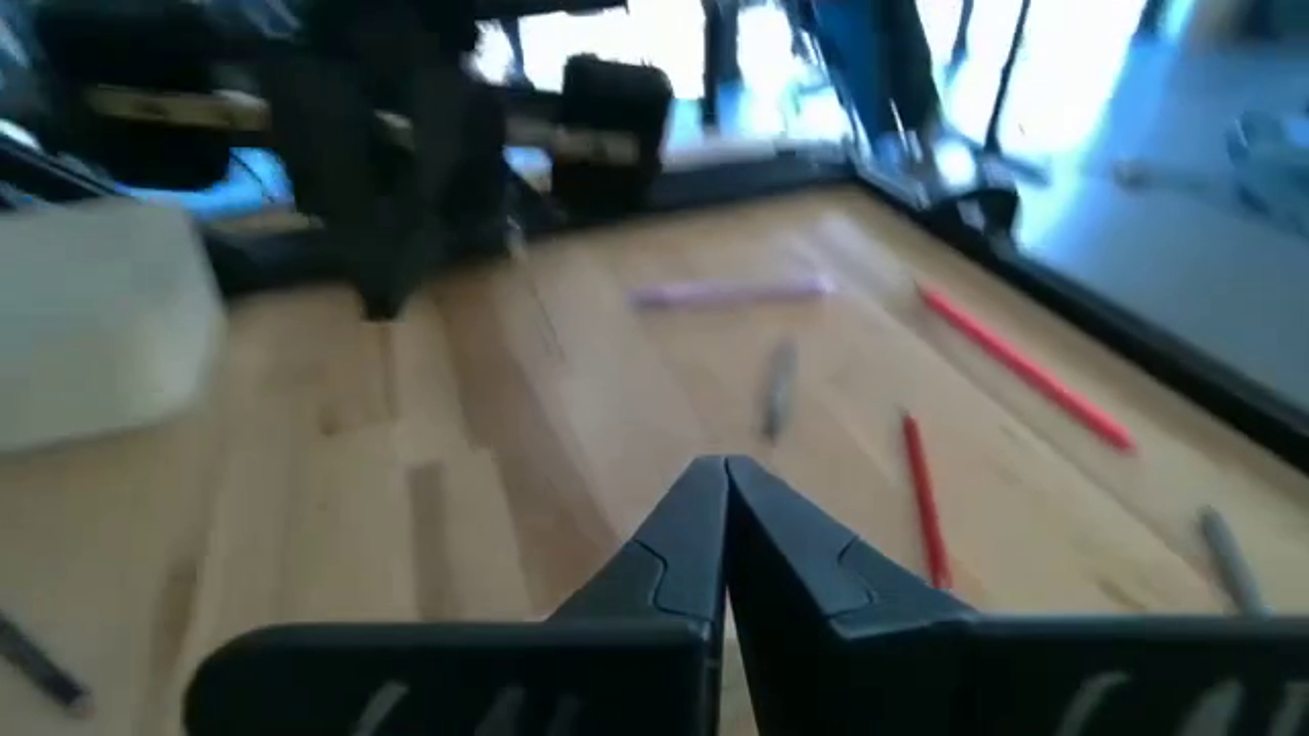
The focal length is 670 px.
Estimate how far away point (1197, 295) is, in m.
2.020
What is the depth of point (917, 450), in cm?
33.5
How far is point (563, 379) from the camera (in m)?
0.395
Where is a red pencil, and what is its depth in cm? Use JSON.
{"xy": [1044, 381], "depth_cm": 37.6}
